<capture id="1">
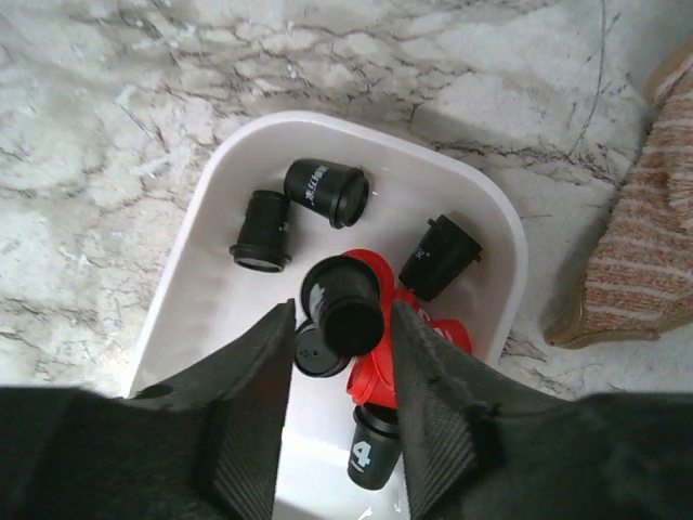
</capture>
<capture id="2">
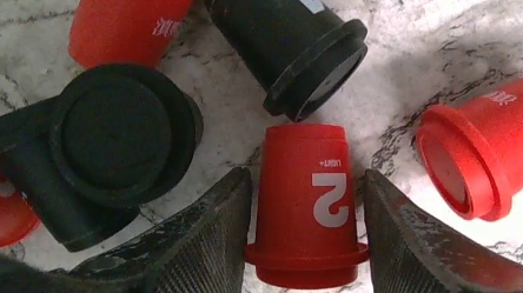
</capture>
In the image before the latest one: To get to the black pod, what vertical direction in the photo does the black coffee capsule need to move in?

Down.

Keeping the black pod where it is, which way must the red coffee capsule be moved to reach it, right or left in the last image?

Left.

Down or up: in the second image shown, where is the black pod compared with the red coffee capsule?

Up.

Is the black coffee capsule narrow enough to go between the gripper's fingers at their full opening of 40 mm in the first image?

Yes.

